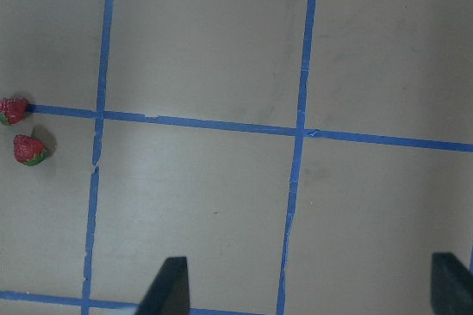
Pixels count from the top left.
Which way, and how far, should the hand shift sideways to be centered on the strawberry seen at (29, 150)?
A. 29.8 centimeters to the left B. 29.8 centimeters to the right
A. 29.8 centimeters to the left
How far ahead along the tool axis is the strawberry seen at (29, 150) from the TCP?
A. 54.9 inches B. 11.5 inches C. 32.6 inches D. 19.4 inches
B. 11.5 inches
